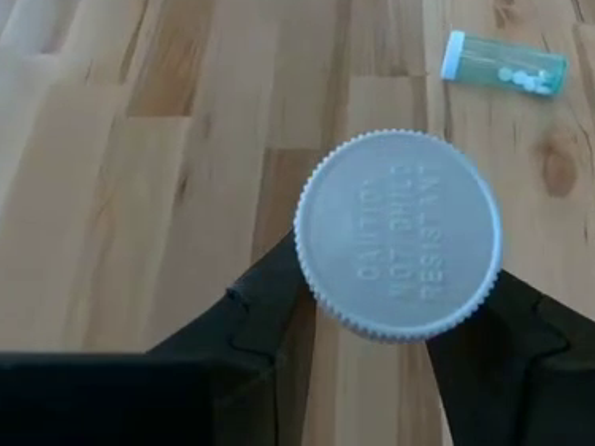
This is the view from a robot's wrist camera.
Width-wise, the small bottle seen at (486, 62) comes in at 2.3cm.
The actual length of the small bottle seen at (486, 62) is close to 6.5cm.
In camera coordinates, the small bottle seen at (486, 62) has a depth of 27.9cm.
